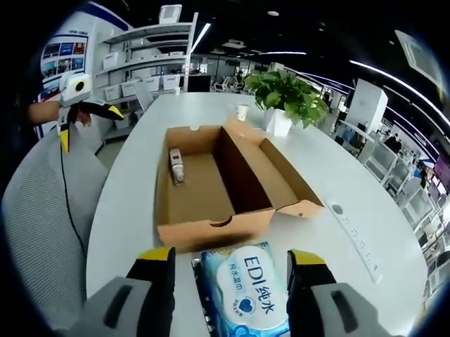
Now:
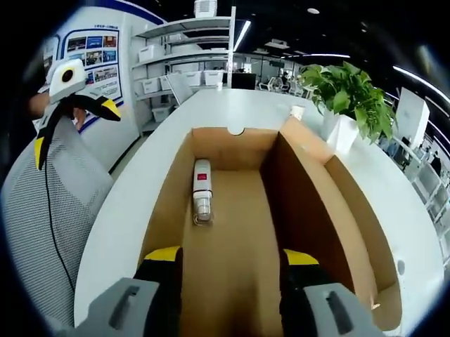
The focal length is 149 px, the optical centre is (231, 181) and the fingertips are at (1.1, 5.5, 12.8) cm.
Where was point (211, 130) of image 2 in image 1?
[179, 128]
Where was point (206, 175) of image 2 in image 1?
[178, 156]
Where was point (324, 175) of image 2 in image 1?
[257, 152]
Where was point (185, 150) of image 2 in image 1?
[164, 144]
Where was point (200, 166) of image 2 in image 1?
[173, 152]
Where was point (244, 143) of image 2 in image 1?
[200, 136]
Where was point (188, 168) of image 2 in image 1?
[166, 155]
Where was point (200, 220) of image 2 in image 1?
[178, 181]
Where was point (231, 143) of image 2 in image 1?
[192, 136]
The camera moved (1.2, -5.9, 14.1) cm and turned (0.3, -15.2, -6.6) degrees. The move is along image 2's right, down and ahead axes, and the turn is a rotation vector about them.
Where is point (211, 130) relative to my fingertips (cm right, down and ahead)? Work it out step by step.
In image 1: (179, 128)
Lens distortion: too large to triangulate
Depth ≈ 23.5 cm
Right of the camera ≈ -3.4 cm
Down from the camera ≈ -8.5 cm
From the fingertips = (right, down, depth) - fingertips = (-3.4, -8.5, 23.5) - (1.1, 5.5, 12.8) = (-4.5, -14.0, 10.7) cm
Would the fingertips close on that exact spot? no
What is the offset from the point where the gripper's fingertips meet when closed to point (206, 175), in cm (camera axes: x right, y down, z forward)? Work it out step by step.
In image 1: (178, 156)
Lens distortion: too large to triangulate
Depth ≈ 23.3 cm
Right of the camera = (x - centre x) × depth / focal length = (206 - 231) × 23.3 / 149 = -3.9 cm
Down from the camera = (y - centre y) × depth / focal length = (175 - 181) × 23.3 / 149 = -0.9 cm
From the fingertips = (right, down, depth) - fingertips = (-3.9, -0.9, 23.3) - (1.1, 5.5, 12.8) = (-5.0, -6.4, 10.5) cm
Would the fingertips close on that exact spot? no
